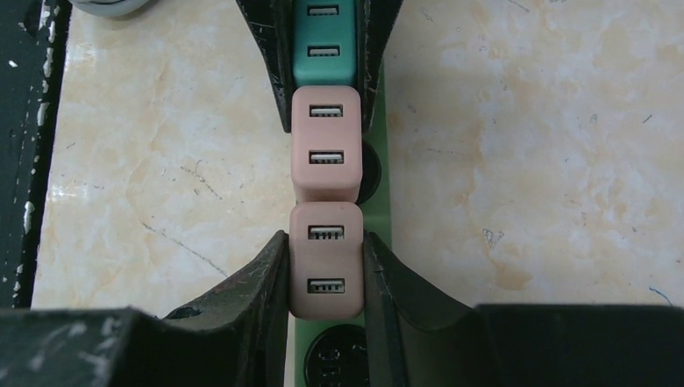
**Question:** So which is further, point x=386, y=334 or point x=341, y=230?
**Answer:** point x=341, y=230

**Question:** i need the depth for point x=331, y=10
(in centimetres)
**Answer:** ~14.8 cm

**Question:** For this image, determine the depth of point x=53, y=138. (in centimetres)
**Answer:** ~23.2 cm

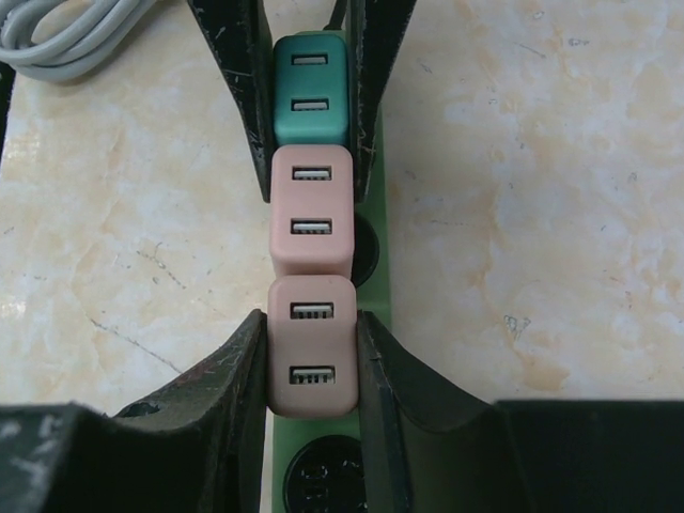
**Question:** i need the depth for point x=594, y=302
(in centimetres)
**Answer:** ~21.7 cm

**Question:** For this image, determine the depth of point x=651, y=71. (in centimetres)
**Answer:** ~24.2 cm

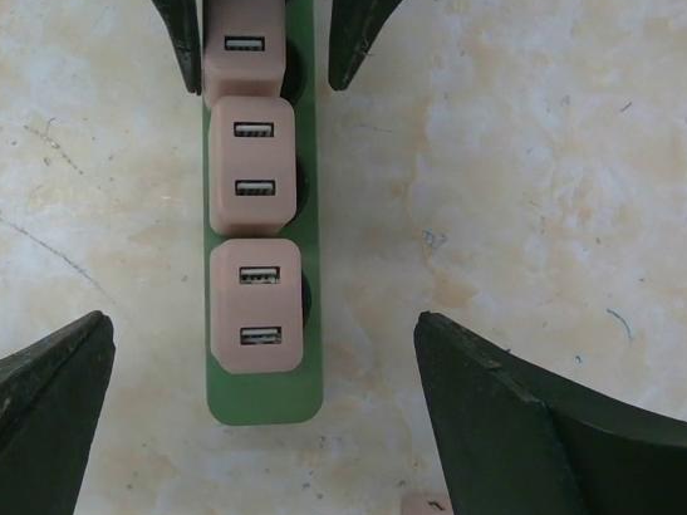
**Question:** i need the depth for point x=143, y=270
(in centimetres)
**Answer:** ~22.7 cm

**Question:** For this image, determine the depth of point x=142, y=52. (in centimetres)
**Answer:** ~23.1 cm

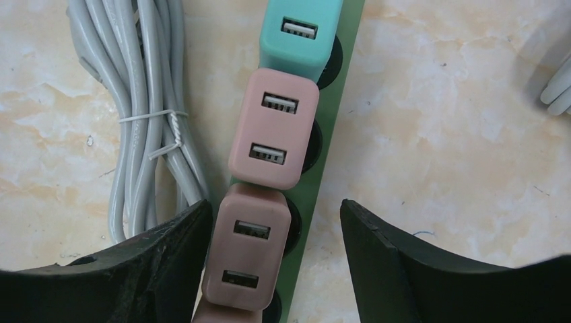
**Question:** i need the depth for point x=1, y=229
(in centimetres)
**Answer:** ~16.9 cm

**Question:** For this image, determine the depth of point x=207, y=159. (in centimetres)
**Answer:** ~17.5 cm

